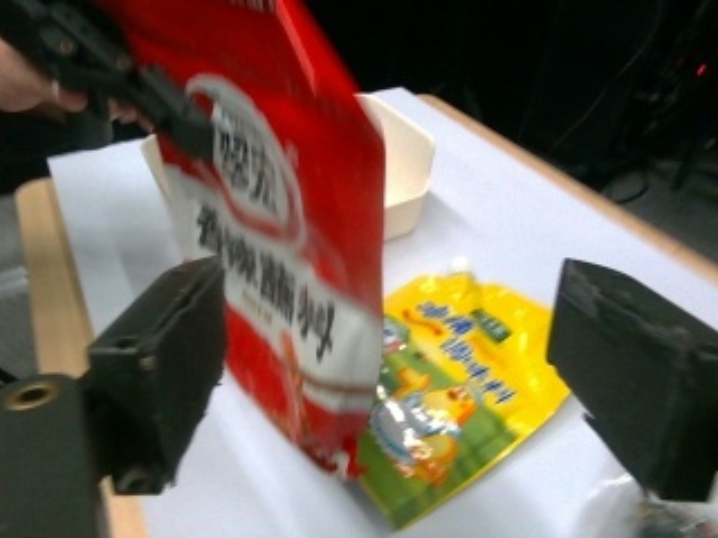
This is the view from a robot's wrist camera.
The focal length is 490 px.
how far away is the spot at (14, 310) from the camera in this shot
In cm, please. About 120.0 cm
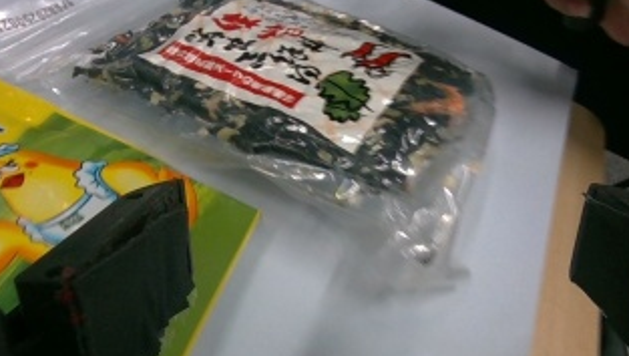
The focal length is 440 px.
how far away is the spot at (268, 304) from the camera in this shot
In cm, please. About 16.7 cm
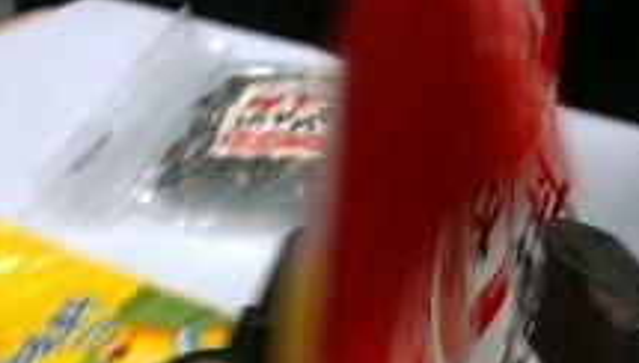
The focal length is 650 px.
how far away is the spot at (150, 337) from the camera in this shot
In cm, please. About 24.2 cm
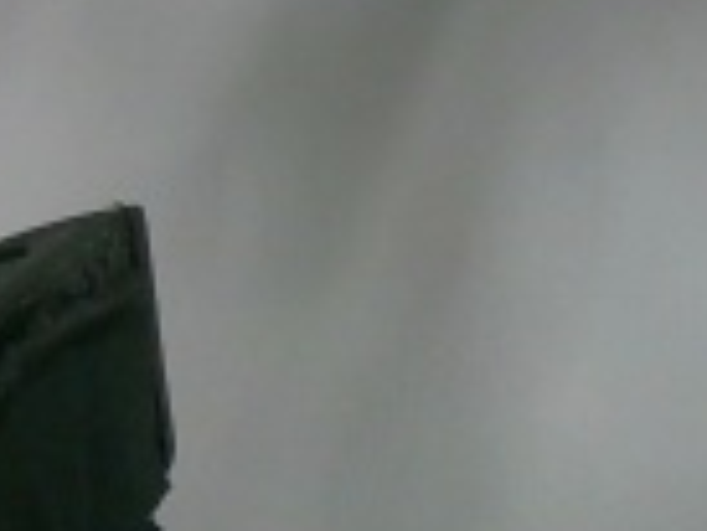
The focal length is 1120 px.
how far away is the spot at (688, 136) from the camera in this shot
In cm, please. About 14.0 cm
